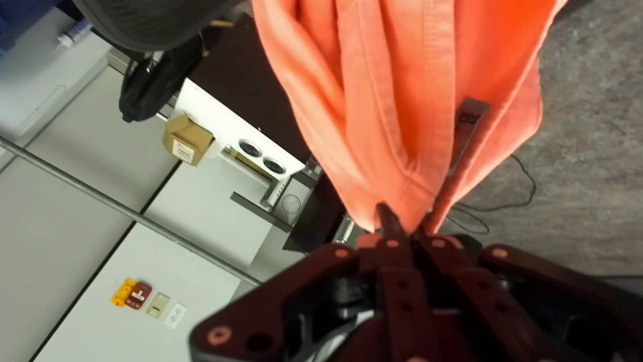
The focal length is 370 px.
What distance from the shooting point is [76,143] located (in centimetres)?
225.8

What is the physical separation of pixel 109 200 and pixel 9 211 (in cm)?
52.2

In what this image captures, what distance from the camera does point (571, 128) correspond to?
145.2 cm

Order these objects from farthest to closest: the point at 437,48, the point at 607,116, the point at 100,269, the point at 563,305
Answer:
the point at 100,269
the point at 607,116
the point at 437,48
the point at 563,305

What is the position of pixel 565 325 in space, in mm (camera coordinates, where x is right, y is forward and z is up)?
(67, 103, -40)

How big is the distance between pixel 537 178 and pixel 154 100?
185.2 centimetres

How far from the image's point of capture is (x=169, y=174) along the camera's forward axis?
243.9 centimetres

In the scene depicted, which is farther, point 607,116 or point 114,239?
point 114,239

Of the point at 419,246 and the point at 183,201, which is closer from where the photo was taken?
the point at 419,246

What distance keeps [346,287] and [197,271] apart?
2383 mm

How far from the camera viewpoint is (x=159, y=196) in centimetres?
233.0

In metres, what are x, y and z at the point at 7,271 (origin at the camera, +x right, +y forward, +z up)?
(-1.696, 1.980, -0.480)

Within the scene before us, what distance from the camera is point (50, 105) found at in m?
2.15

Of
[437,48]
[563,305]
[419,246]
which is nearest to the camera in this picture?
[563,305]

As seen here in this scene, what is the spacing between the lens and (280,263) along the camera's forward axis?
2.58 meters

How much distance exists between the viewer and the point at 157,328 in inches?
84.73

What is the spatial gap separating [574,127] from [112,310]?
245.6 cm

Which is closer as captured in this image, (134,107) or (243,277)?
(134,107)

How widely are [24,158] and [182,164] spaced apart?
2.667 feet

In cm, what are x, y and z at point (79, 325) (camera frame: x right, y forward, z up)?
(-133.4, 201.4, -77.9)

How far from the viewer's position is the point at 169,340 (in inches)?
85.12

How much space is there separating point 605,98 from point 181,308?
232.0 centimetres

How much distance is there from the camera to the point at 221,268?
7.688 ft
